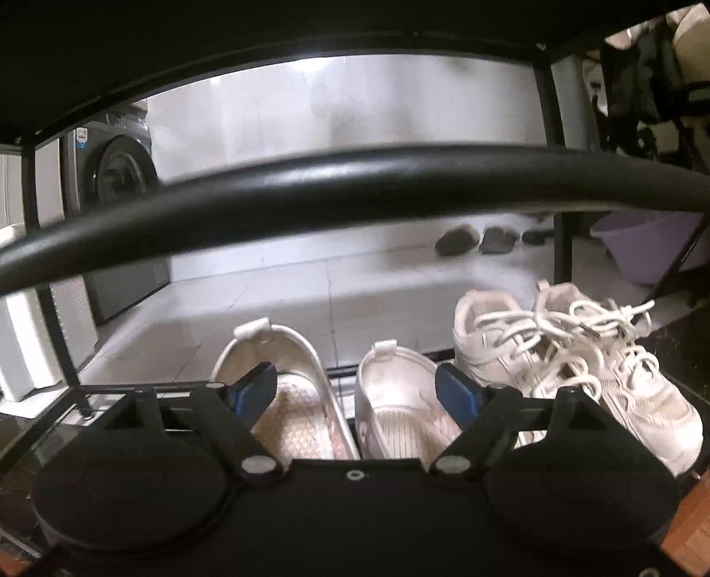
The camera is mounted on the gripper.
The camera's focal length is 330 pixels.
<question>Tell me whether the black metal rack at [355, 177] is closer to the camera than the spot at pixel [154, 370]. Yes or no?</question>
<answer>Yes.</answer>
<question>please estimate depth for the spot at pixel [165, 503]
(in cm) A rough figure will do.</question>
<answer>4 cm.</answer>
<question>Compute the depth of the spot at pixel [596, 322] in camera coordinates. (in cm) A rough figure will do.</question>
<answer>21 cm.</answer>
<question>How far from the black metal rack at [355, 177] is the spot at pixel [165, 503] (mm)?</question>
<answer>66 mm.</answer>
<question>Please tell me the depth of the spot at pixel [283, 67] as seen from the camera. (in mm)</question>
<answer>1212 mm.</answer>
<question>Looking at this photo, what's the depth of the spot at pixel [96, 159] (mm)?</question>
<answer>812 mm.</answer>
